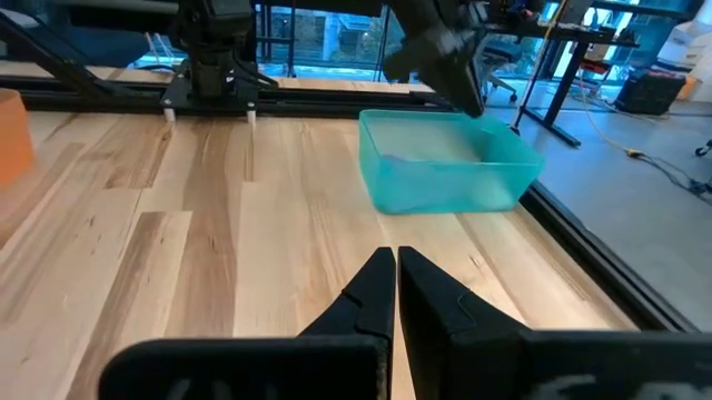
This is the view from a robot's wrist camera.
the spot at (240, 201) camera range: 364 mm
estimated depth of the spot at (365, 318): 63 mm
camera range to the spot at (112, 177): 371 mm
